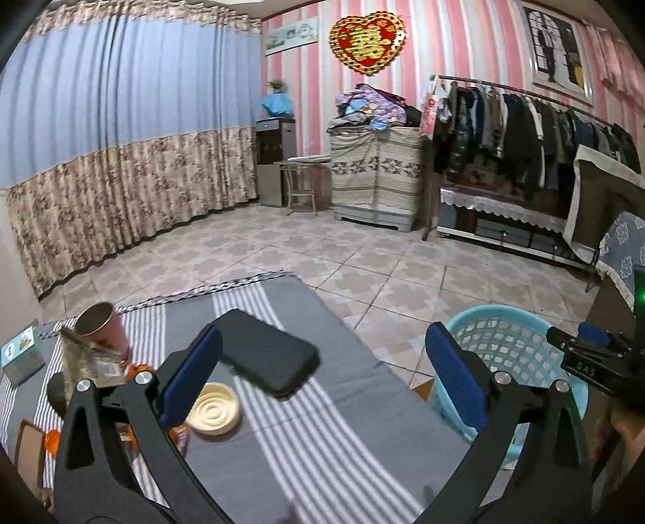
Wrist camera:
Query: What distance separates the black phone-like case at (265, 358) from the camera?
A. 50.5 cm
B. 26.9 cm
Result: B. 26.9 cm
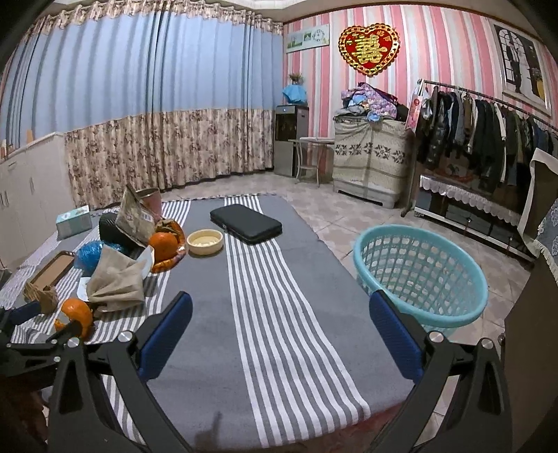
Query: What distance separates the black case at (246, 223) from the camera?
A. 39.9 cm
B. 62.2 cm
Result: A. 39.9 cm
